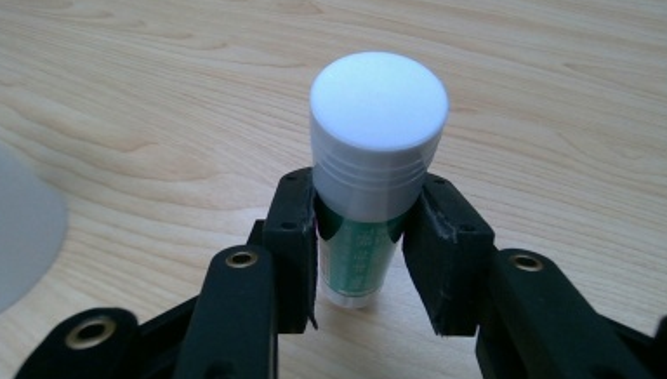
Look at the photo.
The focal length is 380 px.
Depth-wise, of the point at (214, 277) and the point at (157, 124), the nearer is the point at (214, 277).
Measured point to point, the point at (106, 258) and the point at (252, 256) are 14.2 centimetres apart.
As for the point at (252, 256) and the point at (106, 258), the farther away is the point at (106, 258).
